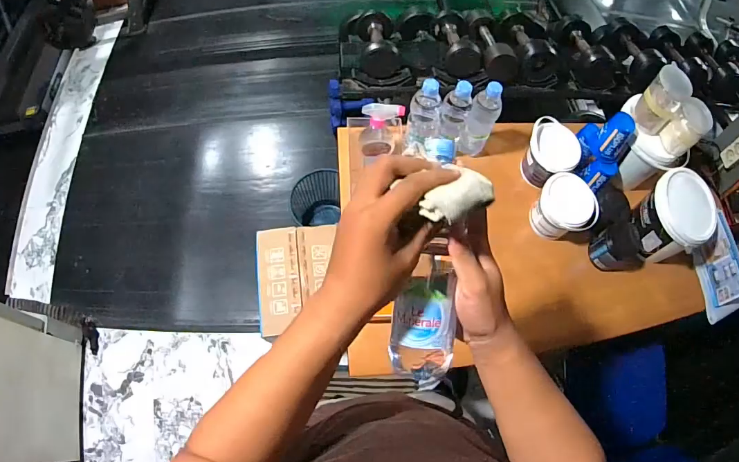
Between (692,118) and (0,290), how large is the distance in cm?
309.6

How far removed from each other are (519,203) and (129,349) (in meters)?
1.565

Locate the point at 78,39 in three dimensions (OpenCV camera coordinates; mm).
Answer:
(-1997, -1251, 2182)

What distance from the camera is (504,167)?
3.370 ft

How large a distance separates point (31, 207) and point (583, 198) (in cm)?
247.5

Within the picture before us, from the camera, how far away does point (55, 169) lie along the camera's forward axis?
72.48 inches

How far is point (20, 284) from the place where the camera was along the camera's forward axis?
1.556 m

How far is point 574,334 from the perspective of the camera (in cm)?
89.3

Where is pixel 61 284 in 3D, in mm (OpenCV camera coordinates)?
(-1433, 295, 1601)

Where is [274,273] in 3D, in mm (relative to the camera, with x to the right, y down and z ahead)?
(-297, 136, 1317)

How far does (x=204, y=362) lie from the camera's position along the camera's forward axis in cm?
153.8

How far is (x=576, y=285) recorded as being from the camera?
0.913m

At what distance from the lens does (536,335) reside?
0.884 meters

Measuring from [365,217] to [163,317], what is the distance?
1556mm

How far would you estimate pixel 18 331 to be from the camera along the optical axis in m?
1.179

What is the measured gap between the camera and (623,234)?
0.940 metres
